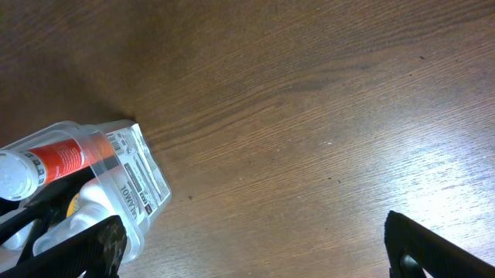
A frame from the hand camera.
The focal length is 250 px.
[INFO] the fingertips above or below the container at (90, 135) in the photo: Below.
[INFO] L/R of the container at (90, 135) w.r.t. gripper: Left.
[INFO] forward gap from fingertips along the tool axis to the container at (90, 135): 0.126 meters.
